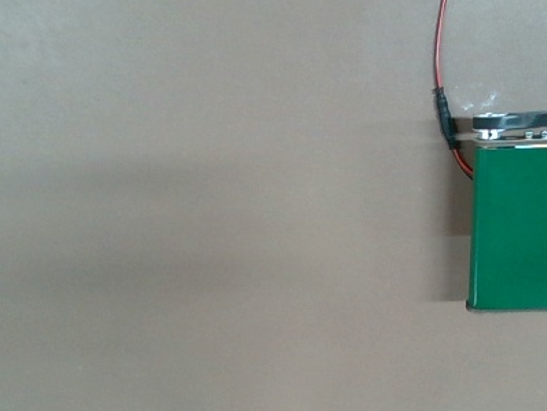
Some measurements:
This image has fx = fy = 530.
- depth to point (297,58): 49.9 cm.
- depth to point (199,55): 50.7 cm.
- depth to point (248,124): 51.9 cm.
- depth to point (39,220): 56.5 cm.
